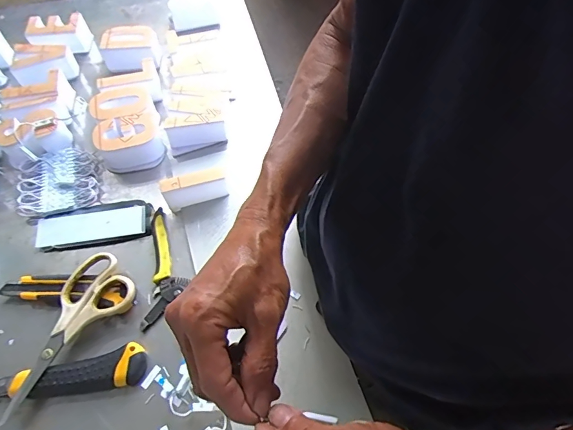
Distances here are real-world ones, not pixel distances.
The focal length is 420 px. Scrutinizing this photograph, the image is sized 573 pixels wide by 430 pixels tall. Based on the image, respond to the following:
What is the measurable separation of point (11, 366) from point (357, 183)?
43.5cm

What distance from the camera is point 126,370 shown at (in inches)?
17.45

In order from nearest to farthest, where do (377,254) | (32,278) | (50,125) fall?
(377,254)
(32,278)
(50,125)

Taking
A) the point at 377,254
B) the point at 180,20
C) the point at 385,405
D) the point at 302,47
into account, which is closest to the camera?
the point at 377,254

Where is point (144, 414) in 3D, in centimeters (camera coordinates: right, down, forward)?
(-14.7, 20.8, 43.8)

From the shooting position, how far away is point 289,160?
33.5 centimetres

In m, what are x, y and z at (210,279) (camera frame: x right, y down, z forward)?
(-0.049, 0.042, 0.273)

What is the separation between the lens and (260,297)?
0.904 ft

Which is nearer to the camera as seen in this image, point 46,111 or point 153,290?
point 153,290

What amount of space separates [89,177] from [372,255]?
17.18 inches

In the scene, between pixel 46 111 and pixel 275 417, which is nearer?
pixel 275 417

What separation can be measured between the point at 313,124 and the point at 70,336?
342 mm

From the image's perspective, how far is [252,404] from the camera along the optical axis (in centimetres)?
26.7

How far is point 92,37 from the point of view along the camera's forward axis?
737 mm

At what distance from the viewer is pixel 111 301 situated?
477mm

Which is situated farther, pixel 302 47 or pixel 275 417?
pixel 302 47

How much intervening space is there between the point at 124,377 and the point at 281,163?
291 millimetres

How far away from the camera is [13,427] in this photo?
438mm

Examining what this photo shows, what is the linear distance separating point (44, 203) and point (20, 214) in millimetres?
35

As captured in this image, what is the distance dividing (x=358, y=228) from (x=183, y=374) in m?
0.271

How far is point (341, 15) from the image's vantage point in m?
0.370

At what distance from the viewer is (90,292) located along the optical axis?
47.4 centimetres

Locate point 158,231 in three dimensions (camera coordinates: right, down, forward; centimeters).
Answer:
(-16.2, 2.1, 53.3)
